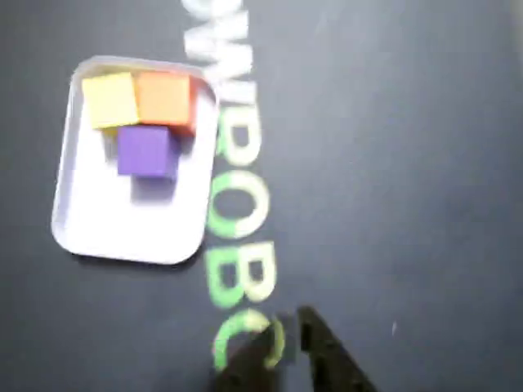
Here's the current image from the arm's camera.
Would you be wrong to say the white tray at <111, 216> is in neither the centre nor the right of the picture? no
If the robot kept only the right half of the image, would the yellow block at <109, 97> still be visible? no
